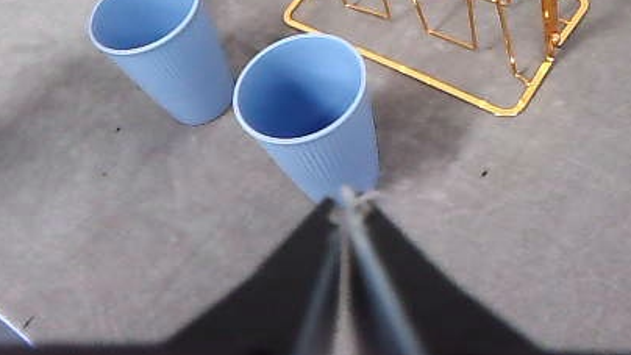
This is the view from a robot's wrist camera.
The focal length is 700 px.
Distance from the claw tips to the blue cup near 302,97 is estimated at 353 mm.
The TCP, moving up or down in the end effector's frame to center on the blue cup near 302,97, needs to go 117 mm down.
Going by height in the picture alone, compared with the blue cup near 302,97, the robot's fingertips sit lower.
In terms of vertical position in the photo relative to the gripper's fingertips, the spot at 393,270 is further down.
